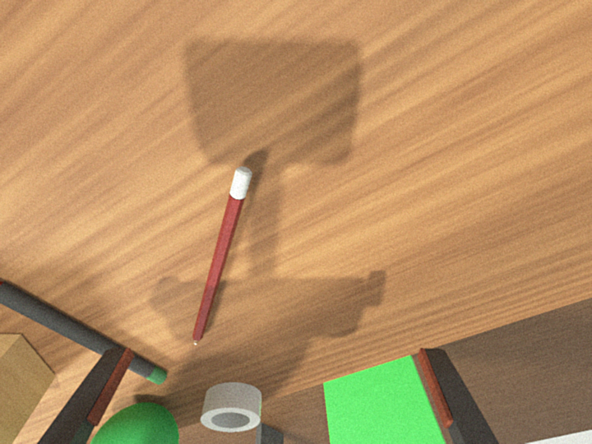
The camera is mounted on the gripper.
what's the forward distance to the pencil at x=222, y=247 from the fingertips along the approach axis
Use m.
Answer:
Roughly 0.049 m
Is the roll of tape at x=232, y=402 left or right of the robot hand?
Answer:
Left
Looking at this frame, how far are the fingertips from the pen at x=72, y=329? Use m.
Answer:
Roughly 0.148 m
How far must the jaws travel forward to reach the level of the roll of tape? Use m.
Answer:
Roughly 0.044 m
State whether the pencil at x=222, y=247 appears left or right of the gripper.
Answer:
Left
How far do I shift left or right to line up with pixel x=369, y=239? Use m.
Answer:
Right: 0.047 m
